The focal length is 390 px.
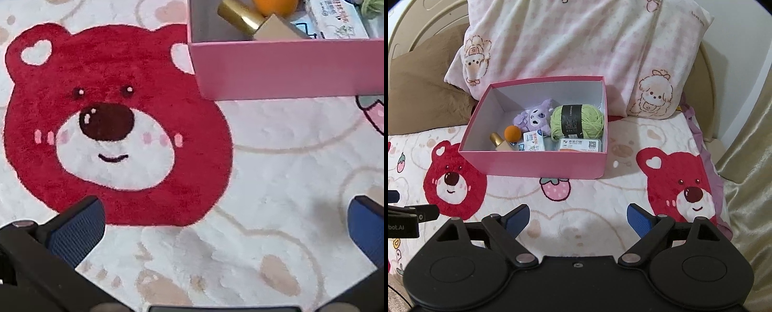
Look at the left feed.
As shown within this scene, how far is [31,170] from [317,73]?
27.8 cm

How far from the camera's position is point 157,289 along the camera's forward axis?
31.1cm

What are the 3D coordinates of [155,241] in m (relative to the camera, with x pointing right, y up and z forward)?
(-0.031, -0.073, 0.323)

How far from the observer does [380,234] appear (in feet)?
0.374

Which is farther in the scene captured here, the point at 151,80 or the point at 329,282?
the point at 151,80

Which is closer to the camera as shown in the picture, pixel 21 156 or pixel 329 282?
pixel 329 282

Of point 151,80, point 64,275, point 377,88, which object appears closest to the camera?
point 64,275

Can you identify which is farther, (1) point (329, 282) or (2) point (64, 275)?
(1) point (329, 282)

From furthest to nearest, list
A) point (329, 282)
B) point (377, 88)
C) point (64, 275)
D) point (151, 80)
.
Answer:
point (151, 80) > point (377, 88) > point (329, 282) > point (64, 275)

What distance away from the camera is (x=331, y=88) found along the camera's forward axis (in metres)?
0.340

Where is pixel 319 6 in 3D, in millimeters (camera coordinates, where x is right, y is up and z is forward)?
(121, 142, 339)

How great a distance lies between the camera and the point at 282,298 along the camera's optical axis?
0.990 feet

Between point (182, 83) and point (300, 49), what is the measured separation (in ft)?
0.448

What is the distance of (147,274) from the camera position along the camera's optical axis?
31.5 cm

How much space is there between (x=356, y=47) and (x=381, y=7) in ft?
0.414

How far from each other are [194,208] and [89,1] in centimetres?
25.9

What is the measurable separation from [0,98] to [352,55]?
350mm

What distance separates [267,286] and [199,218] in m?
0.082

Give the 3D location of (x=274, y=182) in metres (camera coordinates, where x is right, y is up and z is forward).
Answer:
(0.072, -0.024, 0.338)

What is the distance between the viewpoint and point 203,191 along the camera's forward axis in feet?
1.118

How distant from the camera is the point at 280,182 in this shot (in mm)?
337

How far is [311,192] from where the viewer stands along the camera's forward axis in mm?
331

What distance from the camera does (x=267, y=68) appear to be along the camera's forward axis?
0.991 feet
